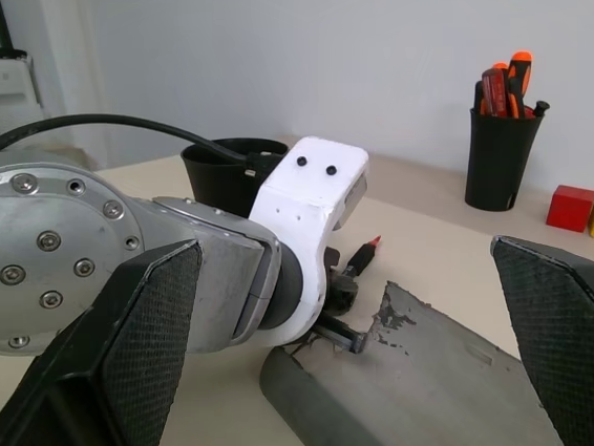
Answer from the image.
> does point (32, 253) sit closer to the lens than point (290, 326) does
Reply YES or NO.
YES
> Need the farther of point (110, 433) and point (353, 153) from the camera. Reply in plain English.
The farther one is point (353, 153).
> the depth at the grey case located at (445, 401)? A rough figure will do. Reply in plain English.
Approximately 21cm.
> Please tell me the depth of point (234, 269) as seen from the camera. A rough figure will do. Reply in plain English.
About 17cm.
> Point (404, 413) is less than 28cm from camera, true? Reply YES or NO.
YES
> Check: point (236, 410) nearer than 50cm to camera? Reply YES or NO.
YES
> Checking: how far is point (32, 253) from the grey case located at (445, 401)? A rough figure will do. Reply in plain English.
Somewhere around 20cm.
